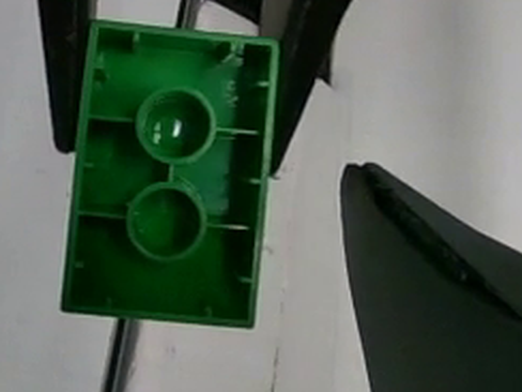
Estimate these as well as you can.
**How wide does the green lego near (174, 123) measure?**
1.2 inches

**What length does the green lego near (174, 123) have?**
1.9 inches

**How far into the scene is the green lego near (174, 123), counting from the camera?**
5.5 inches

